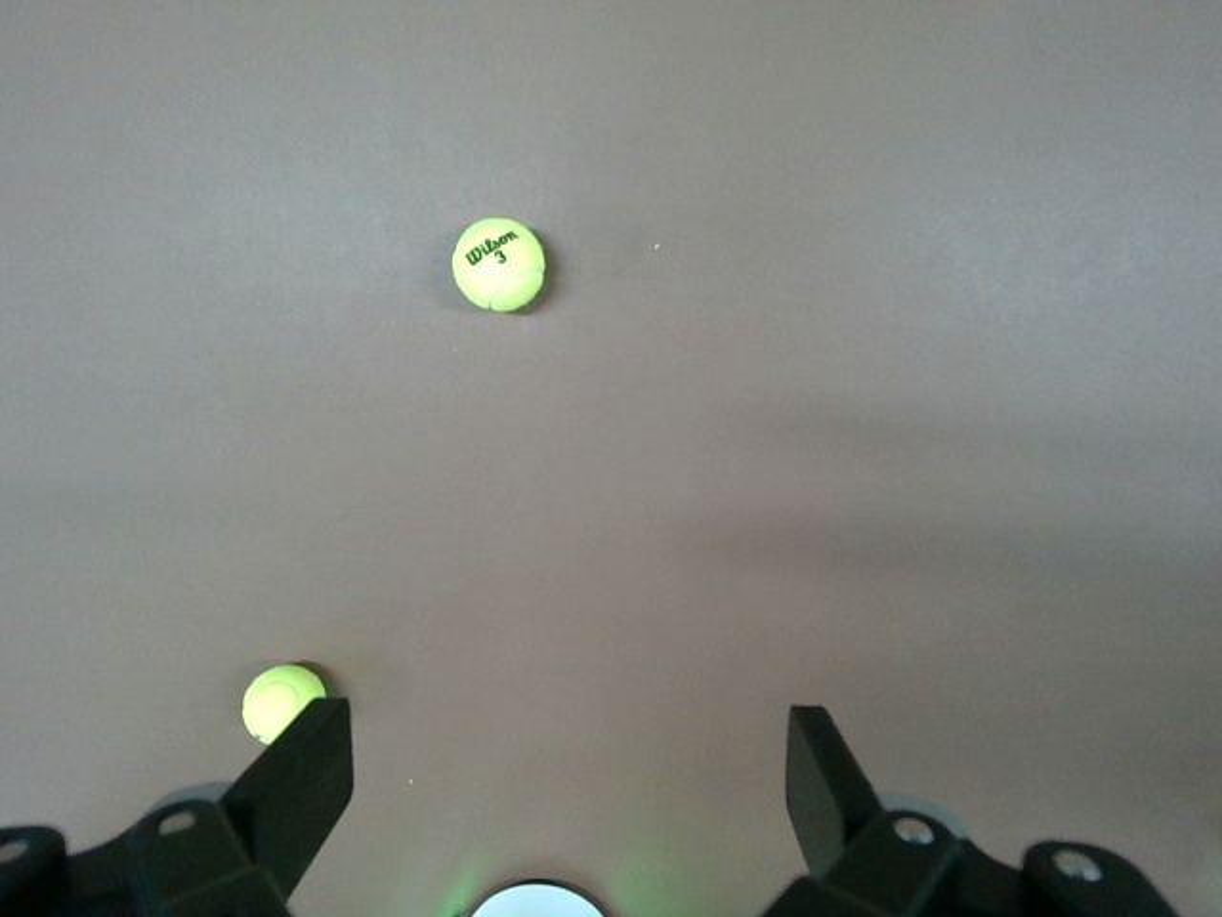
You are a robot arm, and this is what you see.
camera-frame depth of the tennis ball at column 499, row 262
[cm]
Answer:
About 53.8 cm
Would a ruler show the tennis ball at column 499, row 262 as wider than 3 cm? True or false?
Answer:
True
